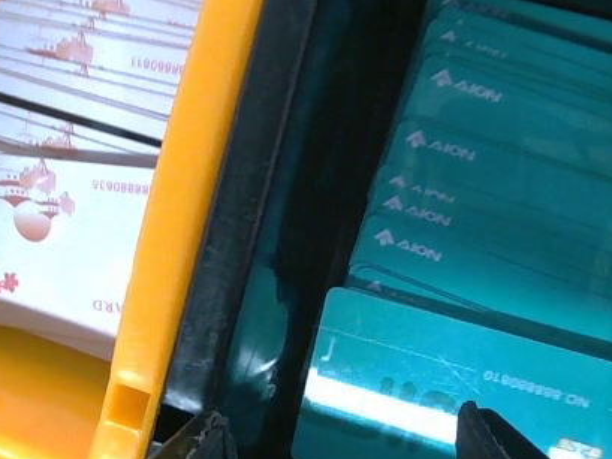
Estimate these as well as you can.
Input: Estimate how far from the lens point 241,68 is. Roughly is fine.
Output: 100 millimetres
Input: Estimate how far from the lens point 536,453 is. Roughly is fine.
Output: 72 millimetres
Input: Estimate how far from the lens point 353,216 is. Roughly is fine.
Output: 159 millimetres
Input: Estimate how far from the lens point 445,239 is. Roughly is fine.
Output: 153 millimetres
Input: Estimate how far from the lens point 195,124 is. Roughly is fine.
Output: 102 millimetres
Input: Estimate how far from the lens point 244,392 is. Roughly is fine.
Output: 118 millimetres
Input: Give the depth of point 551,302 relative to the camera. Roughly is fine.
Output: 148 millimetres
